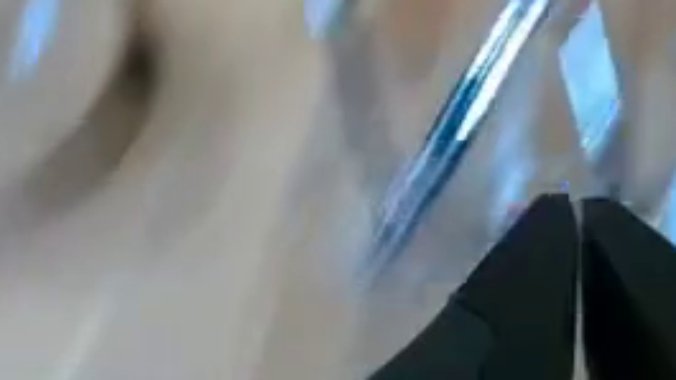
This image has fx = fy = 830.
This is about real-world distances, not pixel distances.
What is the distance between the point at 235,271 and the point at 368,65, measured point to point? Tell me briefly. Estimated: 100 mm.
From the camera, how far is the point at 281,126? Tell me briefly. Depth: 351 mm.
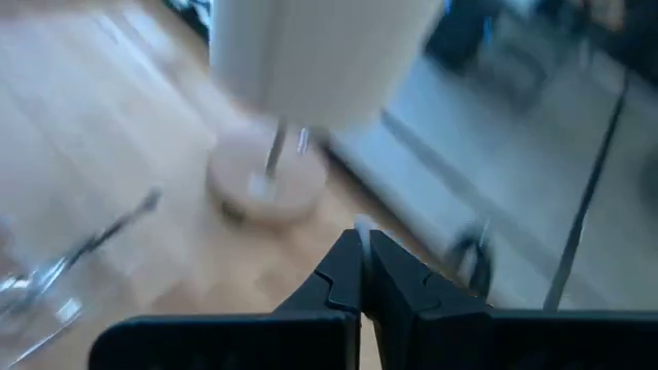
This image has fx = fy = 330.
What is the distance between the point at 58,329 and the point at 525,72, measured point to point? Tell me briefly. Estimated: 3325 mm.
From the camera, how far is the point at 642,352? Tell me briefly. Depth: 36 mm.
